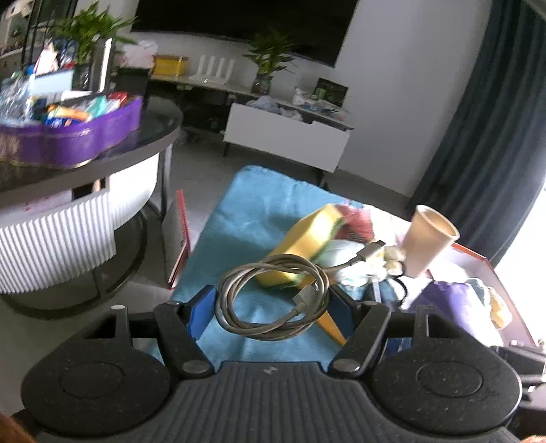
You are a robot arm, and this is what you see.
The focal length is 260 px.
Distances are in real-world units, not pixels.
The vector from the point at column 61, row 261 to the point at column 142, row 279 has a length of 14.2 in.
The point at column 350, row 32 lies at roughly 45.4 in from the camera.
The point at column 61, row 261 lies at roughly 12.4 in from the camera.
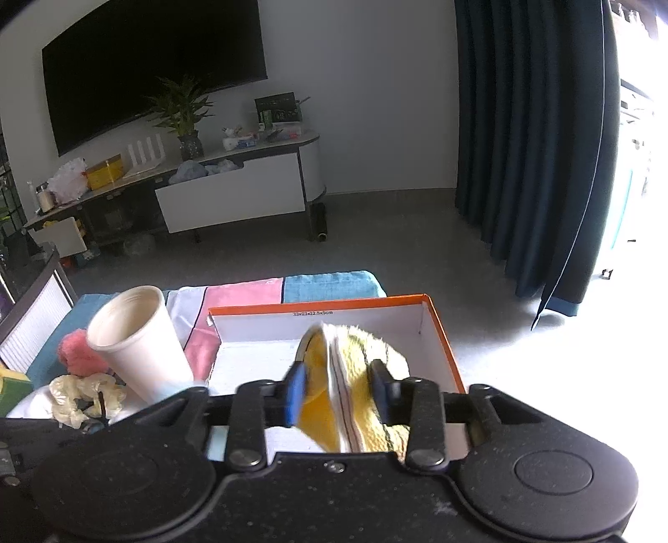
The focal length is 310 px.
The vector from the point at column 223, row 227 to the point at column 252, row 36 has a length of 39.3 in.
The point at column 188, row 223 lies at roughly 45.6 in from the camera.
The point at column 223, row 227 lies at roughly 61.3 in from the camera.
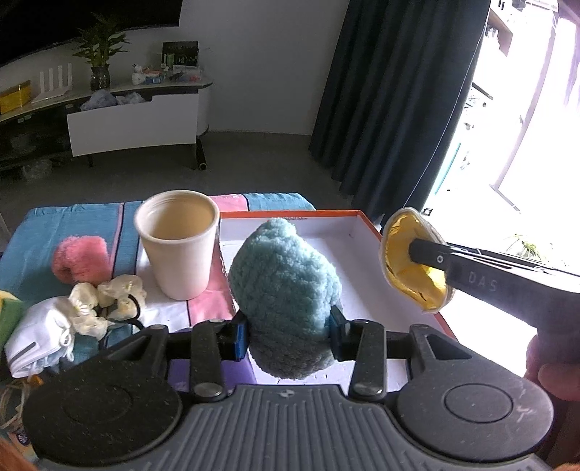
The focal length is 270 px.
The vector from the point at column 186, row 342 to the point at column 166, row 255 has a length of 6.6 in.
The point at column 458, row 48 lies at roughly 23.1 in from the camera.
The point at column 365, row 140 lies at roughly 44.4 in from the camera.
